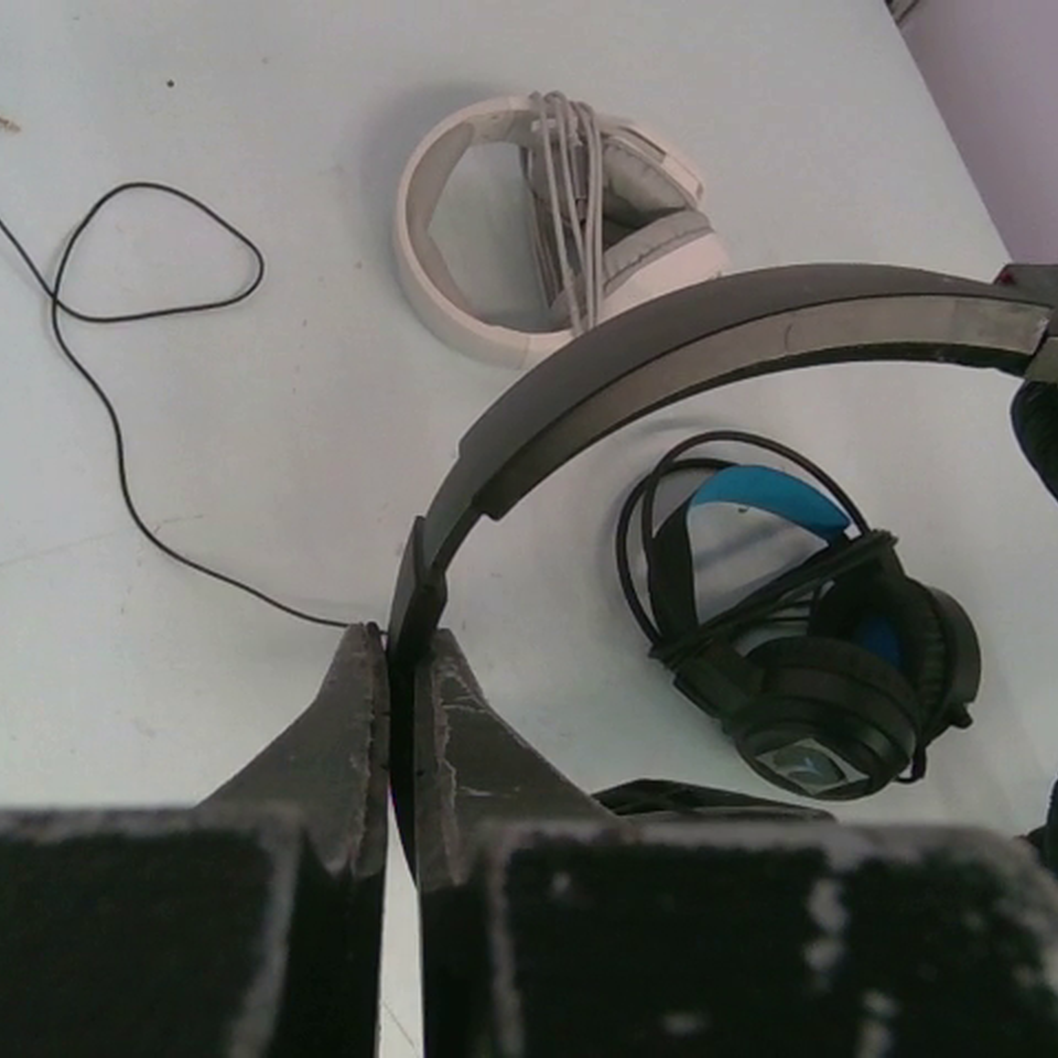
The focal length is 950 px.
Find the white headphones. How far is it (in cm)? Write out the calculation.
Location: (631, 247)
Edge pixels: (401, 283), (675, 152)
Span in pixels = √((675 - 401)² + (283 - 152)²) = 304 px
Actual span ≈ 18.8 cm
Depth = focal length × actual span / span in pixels = 950 × 18.8 / 304 = 58.8 cm
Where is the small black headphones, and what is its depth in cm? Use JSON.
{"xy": [832, 704], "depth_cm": 49.9}
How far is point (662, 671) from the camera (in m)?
0.568
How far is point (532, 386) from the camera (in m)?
0.123
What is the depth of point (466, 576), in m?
0.548
